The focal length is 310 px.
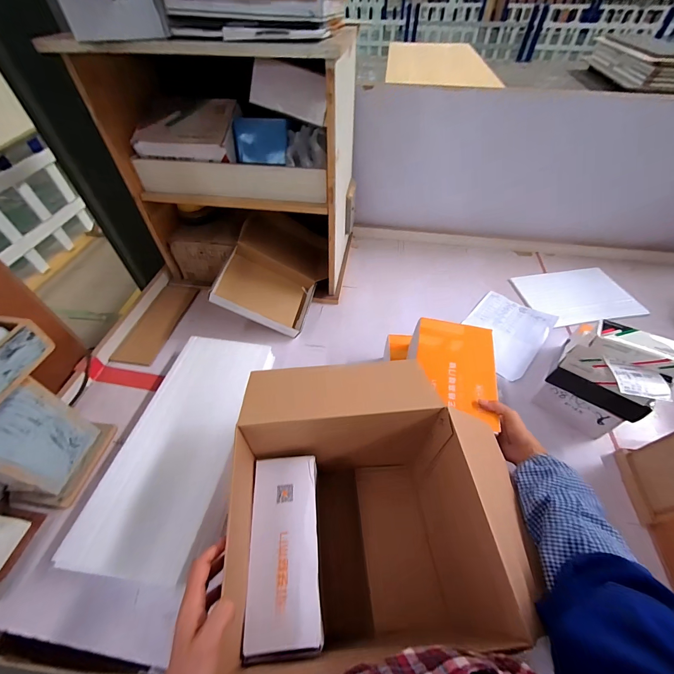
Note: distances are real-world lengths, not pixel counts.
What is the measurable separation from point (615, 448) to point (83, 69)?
1382 mm

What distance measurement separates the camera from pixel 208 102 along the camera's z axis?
0.771 metres

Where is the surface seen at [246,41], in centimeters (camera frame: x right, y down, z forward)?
(-15.0, -48.7, 51.3)

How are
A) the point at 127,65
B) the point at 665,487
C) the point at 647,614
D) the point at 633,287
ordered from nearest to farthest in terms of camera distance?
the point at 647,614 → the point at 665,487 → the point at 127,65 → the point at 633,287

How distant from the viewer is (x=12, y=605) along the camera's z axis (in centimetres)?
52.3

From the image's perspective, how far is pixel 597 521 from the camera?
1.253 ft

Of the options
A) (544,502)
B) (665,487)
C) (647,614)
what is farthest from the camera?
(665,487)

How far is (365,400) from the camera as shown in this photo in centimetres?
55.7

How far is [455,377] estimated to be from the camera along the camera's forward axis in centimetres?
59.6

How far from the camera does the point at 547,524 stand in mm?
394

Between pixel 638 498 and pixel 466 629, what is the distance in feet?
1.426

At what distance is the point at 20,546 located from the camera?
55.9 centimetres

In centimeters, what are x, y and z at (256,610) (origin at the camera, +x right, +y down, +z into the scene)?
(-10.3, 34.8, 39.6)

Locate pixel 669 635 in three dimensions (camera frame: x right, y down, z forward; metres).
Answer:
(0.264, 0.237, 0.247)

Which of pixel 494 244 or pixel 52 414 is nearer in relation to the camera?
pixel 52 414

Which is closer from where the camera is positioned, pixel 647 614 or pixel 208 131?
pixel 647 614

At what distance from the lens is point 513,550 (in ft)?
1.199

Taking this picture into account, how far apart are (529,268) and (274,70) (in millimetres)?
985

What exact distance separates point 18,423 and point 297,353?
0.551 m

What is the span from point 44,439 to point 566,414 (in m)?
1.069

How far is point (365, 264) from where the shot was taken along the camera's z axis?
1.067 meters

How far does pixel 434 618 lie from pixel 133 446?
0.625 m
